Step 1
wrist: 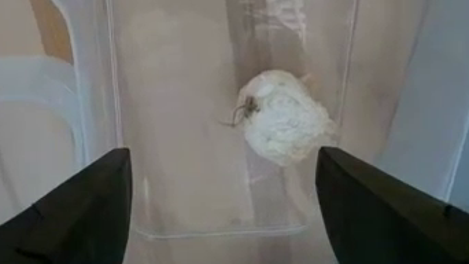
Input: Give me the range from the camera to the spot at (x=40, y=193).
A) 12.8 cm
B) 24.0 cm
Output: B)
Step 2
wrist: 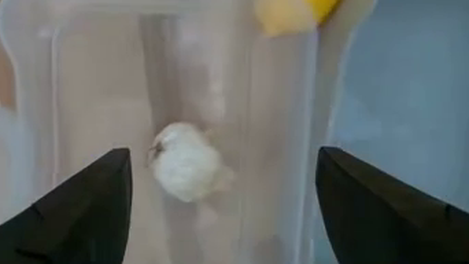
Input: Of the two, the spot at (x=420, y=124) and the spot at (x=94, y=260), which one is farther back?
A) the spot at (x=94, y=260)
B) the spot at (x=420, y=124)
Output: B)
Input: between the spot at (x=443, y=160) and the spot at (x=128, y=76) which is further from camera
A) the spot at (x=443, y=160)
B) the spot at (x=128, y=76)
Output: A)
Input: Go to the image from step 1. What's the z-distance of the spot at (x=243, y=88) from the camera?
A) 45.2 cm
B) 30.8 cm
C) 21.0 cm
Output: C)
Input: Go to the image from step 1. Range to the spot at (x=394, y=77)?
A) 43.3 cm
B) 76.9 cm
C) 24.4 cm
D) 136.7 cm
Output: C)
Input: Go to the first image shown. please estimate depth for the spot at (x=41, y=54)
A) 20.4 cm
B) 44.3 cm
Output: A)
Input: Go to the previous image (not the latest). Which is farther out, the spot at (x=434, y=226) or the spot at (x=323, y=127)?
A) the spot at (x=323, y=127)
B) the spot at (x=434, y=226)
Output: A)
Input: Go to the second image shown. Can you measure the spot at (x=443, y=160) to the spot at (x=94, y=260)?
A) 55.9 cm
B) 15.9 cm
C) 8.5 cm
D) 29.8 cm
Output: D)
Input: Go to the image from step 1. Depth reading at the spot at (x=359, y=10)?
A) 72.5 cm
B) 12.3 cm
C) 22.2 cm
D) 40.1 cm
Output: C)
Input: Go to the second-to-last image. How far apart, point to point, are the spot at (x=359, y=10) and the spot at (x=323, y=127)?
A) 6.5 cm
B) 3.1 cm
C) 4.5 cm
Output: A)
